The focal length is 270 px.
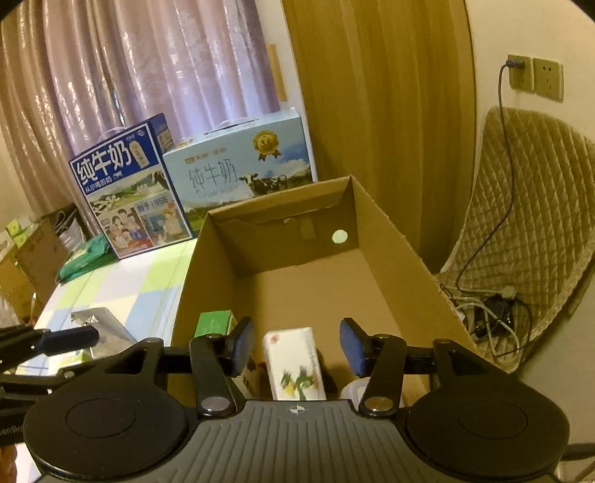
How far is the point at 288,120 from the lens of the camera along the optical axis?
45.7cm

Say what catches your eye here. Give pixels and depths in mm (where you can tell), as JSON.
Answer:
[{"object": "white carton", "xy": [293, 364], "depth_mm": 209}, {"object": "green carton", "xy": [214, 323], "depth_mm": 226}, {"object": "plugged-in wall socket", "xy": [517, 70]}, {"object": "quilted chair", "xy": [521, 230], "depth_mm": 492}]

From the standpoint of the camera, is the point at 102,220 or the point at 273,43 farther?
the point at 273,43

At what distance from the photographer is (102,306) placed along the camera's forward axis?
46.6 centimetres

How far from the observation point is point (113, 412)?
44 mm

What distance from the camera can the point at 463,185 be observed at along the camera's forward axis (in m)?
0.745

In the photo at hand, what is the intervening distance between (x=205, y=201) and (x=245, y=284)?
21.2 cm

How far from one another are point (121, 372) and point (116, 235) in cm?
61.5

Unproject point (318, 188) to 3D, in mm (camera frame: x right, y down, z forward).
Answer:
(31, -94, 373)

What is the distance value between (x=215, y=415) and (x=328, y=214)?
0.365 meters

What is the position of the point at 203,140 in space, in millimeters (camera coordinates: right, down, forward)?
(-172, -217, 464)

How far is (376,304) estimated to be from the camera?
0.355 meters

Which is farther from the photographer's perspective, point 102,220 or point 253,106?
point 253,106

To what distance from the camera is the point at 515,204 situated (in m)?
0.498

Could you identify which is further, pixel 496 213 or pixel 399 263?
pixel 496 213

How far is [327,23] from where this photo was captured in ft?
1.473

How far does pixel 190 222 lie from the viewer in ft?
1.836

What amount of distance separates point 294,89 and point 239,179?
32.2cm
